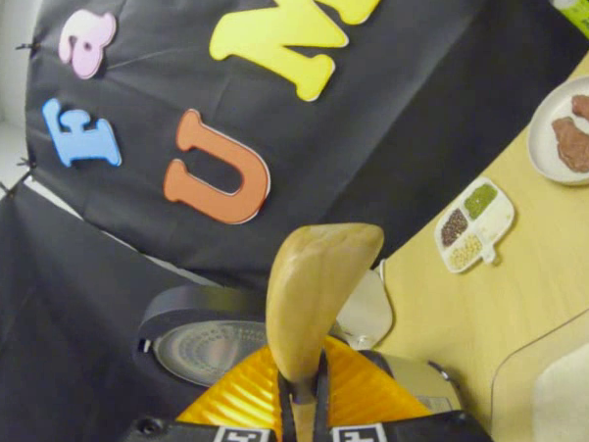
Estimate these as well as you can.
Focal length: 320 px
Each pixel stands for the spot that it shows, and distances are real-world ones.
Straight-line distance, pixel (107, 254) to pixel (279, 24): 93.4 cm.
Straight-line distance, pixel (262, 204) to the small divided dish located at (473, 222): 52.4 cm.
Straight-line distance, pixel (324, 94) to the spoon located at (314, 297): 62.8 cm.
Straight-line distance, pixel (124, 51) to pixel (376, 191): 78.6 cm.
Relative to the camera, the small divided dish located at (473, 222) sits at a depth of 49.4 cm.
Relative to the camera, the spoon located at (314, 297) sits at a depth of 9.3 cm.
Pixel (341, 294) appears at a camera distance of 9.5 cm.
